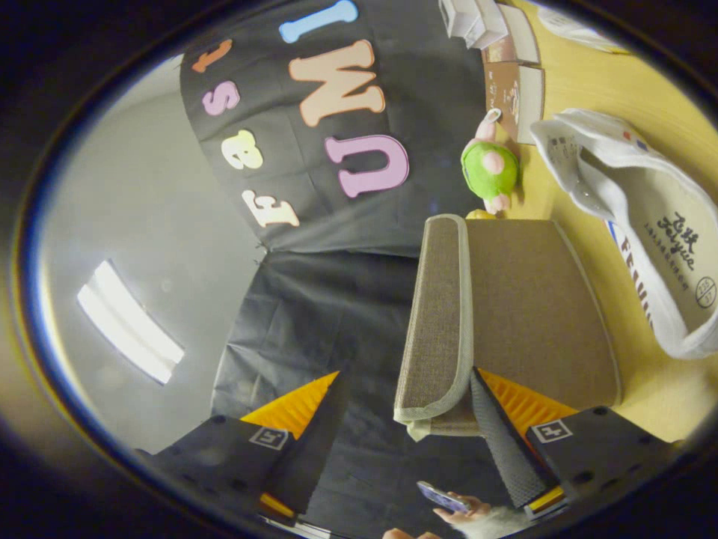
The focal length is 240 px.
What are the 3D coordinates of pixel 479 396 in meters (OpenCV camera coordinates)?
(0.060, 0.078, 0.103)

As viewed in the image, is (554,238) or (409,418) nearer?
(409,418)

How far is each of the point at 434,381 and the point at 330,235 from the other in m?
1.185

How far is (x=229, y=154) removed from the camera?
0.959 metres

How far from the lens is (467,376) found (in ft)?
0.401

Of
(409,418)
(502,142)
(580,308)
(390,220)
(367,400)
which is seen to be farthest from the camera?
(390,220)

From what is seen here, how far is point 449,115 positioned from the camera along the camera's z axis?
0.607m

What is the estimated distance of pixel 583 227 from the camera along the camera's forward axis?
18.7cm

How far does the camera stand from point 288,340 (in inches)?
40.16

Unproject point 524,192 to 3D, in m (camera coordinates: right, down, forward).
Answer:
(0.296, -0.172, 0.357)

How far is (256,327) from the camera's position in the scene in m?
1.125

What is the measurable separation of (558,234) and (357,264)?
1010 millimetres

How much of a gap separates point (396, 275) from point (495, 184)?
74.7cm

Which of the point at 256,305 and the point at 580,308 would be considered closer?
the point at 580,308

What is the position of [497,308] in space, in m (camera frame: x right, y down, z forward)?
(0.106, 0.035, 0.165)

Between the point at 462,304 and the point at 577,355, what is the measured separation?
10.5 cm

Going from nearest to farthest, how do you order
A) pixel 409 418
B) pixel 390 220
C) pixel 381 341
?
pixel 409 418 → pixel 381 341 → pixel 390 220

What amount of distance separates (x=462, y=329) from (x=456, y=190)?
84.6 centimetres

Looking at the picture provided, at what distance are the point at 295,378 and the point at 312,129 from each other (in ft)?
3.629

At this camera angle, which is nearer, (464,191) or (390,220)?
(464,191)

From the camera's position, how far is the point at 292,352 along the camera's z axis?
970mm

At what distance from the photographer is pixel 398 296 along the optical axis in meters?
1.002

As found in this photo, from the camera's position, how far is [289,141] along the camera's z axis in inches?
33.68
